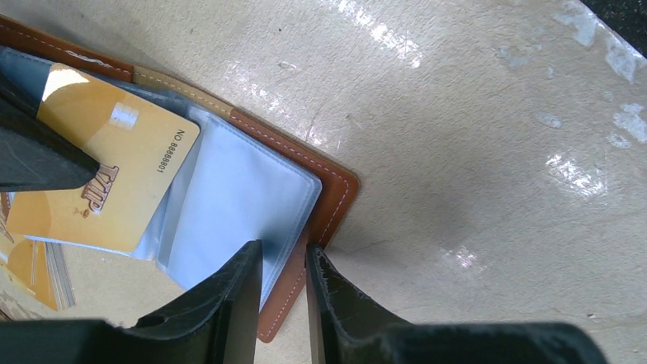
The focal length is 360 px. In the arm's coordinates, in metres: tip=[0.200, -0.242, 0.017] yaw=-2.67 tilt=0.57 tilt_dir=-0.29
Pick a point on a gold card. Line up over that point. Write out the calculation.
Gold card: at (125, 169)
Spot straight below the gripper: (285, 249)
Offset right in the image ~ -0.068 m
Offset up in the image ~ 0.030 m
Image right, in the arm's axes = (cos(yaw), sin(yaw)) = (cos(-2.67), sin(-2.67)) = (-0.891, -0.454)
Image up, in the arm's axes = (-sin(yaw), cos(yaw)) = (0.454, -0.891)
Move = offset right * image right + offset up * image up = -0.068 * (-0.891, -0.454) + 0.030 * (0.454, -0.891) = (0.074, 0.004) m
New position = tip + move = (0.200, -0.242) + (0.074, 0.004) = (0.274, -0.238) m
Length of the move = sqrt(0.074**2 + 0.004**2) = 0.074 m
Lined up already (within 0.02 m)? 0.074 >= 0.02, so no
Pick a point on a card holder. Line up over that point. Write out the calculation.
Card holder: at (331, 202)
Spot straight below the gripper: (285, 249)
Offset right in the image ~ 0.016 m
Offset up in the image ~ 0.023 m
Image right, in the arm's axes = (cos(yaw), sin(yaw)) = (cos(-2.67), sin(-2.67)) = (-0.891, -0.454)
Image up, in the arm's axes = (-sin(yaw), cos(yaw)) = (0.454, -0.891)
Move = offset right * image right + offset up * image up = 0.016 * (-0.891, -0.454) + 0.023 * (0.454, -0.891) = (-0.004, -0.028) m
New position = tip + move = (0.200, -0.242) + (-0.004, -0.028) = (0.196, -0.270) m
Length of the move = sqrt((-0.004)**2 + (-0.028)**2) = 0.028 m
Lined up already (within 0.02 m)? 0.028 >= 0.02, so no
